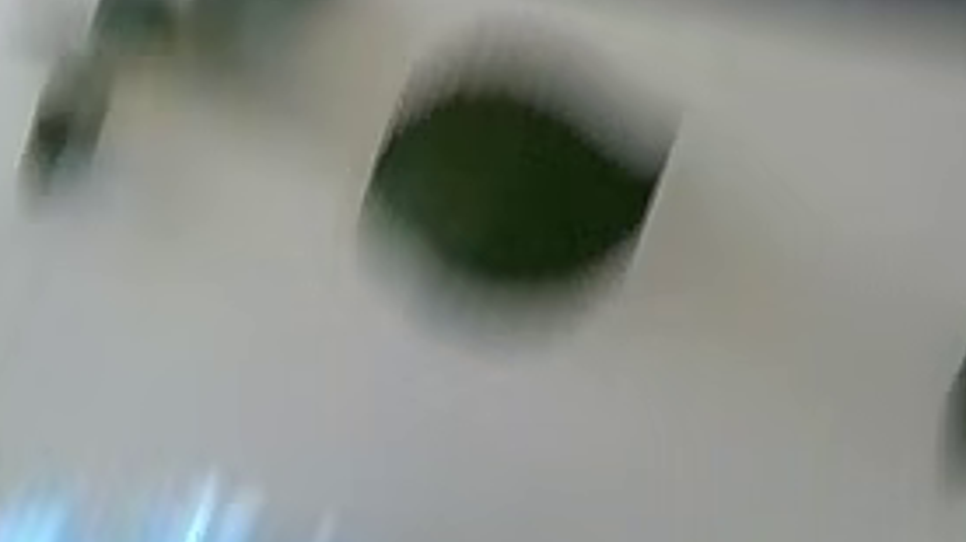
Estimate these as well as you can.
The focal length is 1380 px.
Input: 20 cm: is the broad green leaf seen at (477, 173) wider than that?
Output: no
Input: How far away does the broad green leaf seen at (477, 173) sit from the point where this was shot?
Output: 45.7 cm
